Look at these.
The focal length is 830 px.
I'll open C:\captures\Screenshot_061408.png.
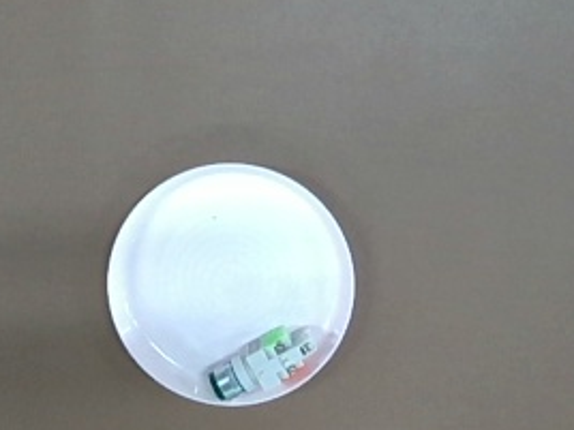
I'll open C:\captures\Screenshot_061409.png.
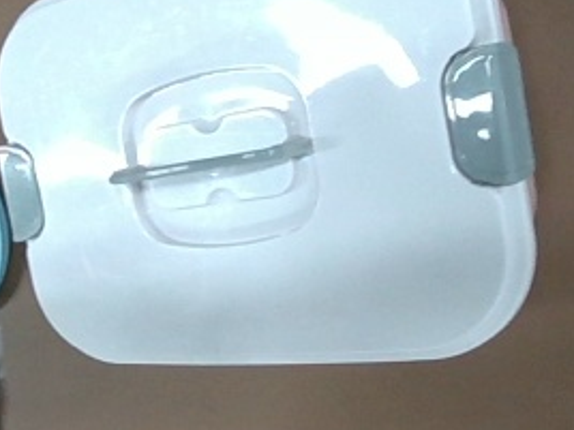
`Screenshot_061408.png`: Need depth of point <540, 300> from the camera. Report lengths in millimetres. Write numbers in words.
Six hundred forty-one millimetres.
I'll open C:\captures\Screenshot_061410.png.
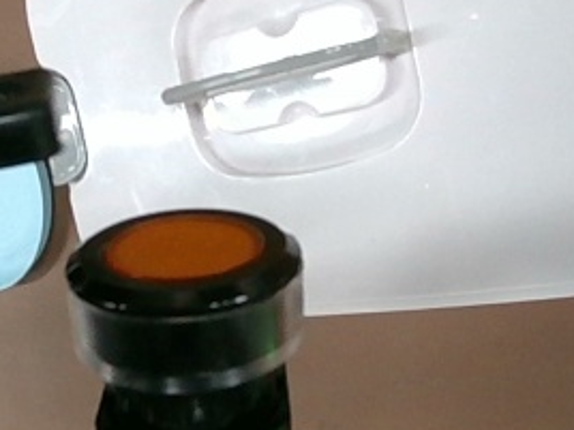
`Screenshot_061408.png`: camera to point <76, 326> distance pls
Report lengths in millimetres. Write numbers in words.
Six hundred thirty-nine millimetres.
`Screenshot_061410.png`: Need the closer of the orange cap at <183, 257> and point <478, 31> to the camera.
The orange cap at <183, 257>.
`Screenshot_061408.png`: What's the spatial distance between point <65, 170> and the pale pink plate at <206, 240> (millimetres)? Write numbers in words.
One hundred twenty millimetres.
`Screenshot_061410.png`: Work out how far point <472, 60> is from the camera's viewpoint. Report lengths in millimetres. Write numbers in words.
Three hundred forty-one millimetres.
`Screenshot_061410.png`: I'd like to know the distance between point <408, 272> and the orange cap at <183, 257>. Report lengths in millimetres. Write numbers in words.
Two hundred sixty-three millimetres.
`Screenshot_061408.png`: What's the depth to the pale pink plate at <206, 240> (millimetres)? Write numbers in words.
Six hundred twenty-nine millimetres.
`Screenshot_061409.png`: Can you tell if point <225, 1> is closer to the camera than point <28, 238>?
Yes.
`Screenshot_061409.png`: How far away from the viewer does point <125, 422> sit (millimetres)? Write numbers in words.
Seven hundred thirty-eight millimetres.
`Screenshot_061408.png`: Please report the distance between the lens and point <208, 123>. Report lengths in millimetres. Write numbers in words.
Six hundred nineteen millimetres.
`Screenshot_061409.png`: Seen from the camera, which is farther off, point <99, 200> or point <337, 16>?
Point <99, 200>.
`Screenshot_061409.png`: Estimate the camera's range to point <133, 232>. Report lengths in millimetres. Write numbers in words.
Five hundred four millimetres.
